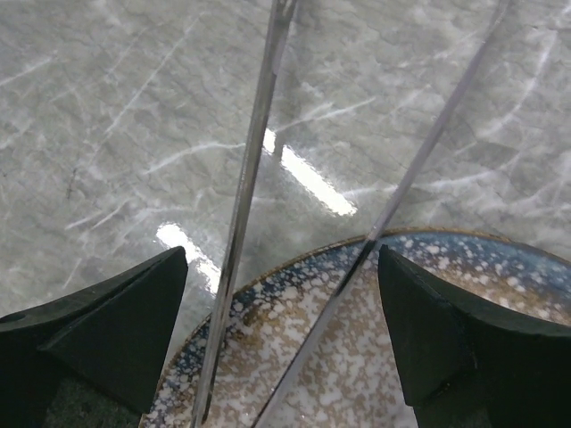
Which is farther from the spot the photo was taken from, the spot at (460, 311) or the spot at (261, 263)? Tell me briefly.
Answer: Probably the spot at (261, 263).
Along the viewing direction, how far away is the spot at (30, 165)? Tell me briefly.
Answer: Around 20.5 cm.
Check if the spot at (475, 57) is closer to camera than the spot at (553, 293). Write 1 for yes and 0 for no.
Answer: 0
